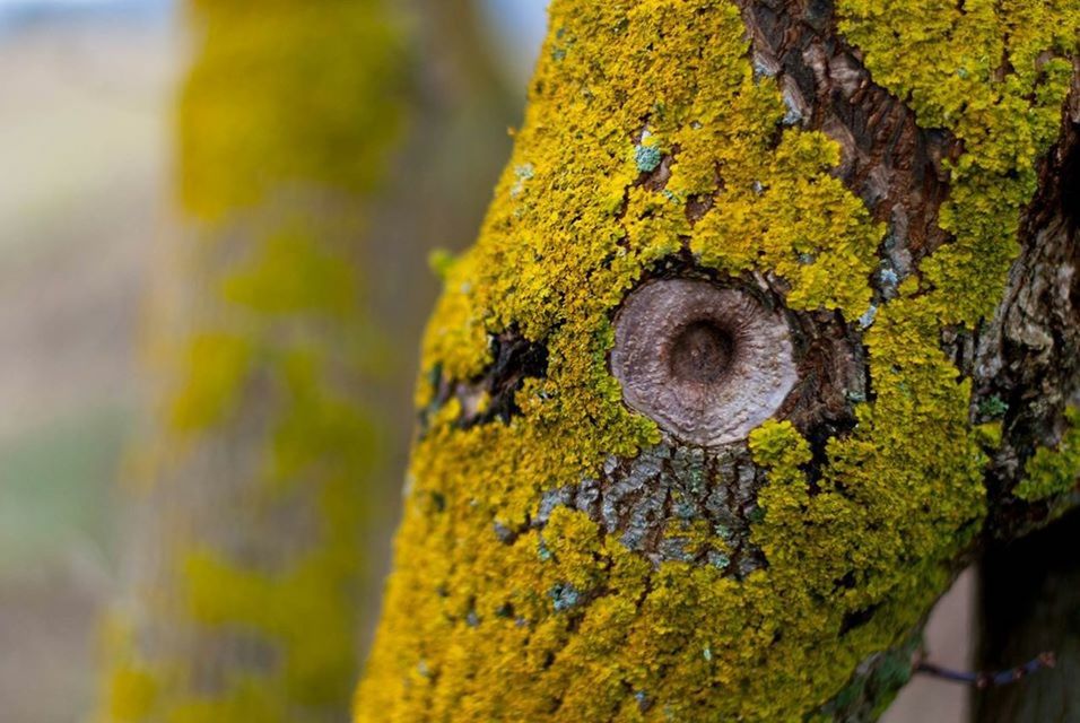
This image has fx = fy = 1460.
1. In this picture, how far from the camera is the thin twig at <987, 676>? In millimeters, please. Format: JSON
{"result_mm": 367}
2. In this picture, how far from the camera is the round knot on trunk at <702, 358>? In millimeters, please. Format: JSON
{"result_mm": 312}
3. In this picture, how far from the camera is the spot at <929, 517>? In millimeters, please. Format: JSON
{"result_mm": 313}
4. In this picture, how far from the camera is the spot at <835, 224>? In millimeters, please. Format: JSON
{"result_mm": 303}
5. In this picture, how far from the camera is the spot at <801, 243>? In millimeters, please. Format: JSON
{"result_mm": 303}
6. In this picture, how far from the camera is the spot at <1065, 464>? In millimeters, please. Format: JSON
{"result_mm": 327}
